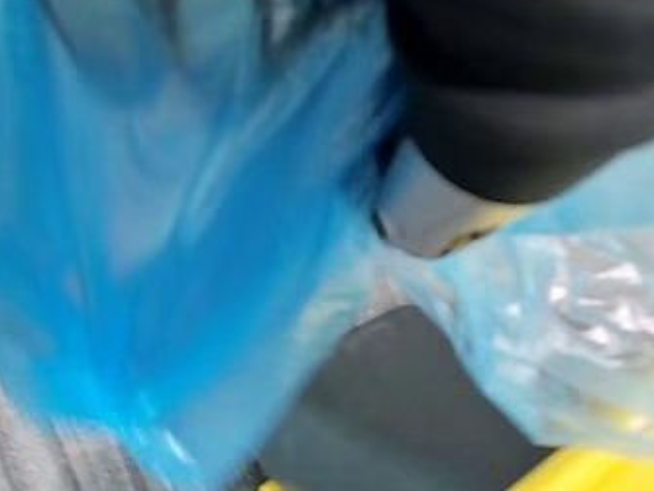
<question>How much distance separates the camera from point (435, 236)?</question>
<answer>It's 97mm away.</answer>
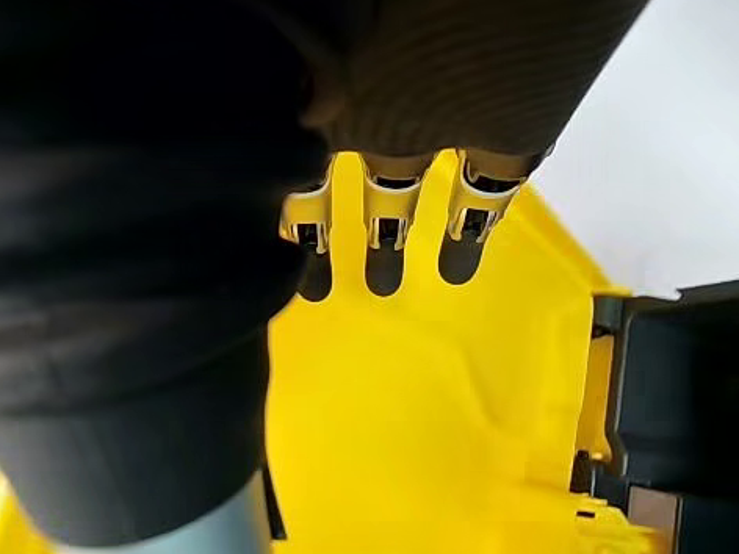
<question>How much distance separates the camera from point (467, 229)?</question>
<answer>It's 156mm away.</answer>
